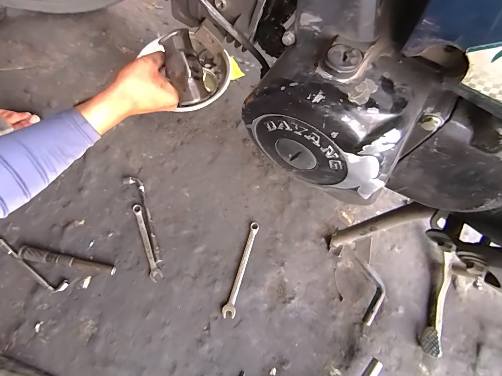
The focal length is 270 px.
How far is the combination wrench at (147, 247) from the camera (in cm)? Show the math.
Edges: (137, 203), (157, 280)
Real size across the line of sight ≈ 14.1 cm
Size in pixels = √((157 − 137)² + (280 − 203)²) = 80 px
Distance = focal length × real size / size in pixels = 270 × 14.1 / 80 = 47.6 cm
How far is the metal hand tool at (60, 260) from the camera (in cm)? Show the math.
Edges: (17, 250), (114, 272)
Real size across the line of sight ≈ 17.2 cm
Size in pixels = √((114 − 17)² + (272 − 250)²) = 99 px
Distance = focal length × real size / size in pixels = 270 × 17.2 / 99 = 46.9 cm
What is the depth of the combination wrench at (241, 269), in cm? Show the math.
Edges: (252, 222), (226, 317)
Real size across the line of sight ≈ 17.1 cm
Size in pixels = √((252 − 226)² + (317 − 222)²) = 98 px
Distance = focal length × real size / size in pixels = 270 × 17.1 / 98 = 47.1 cm
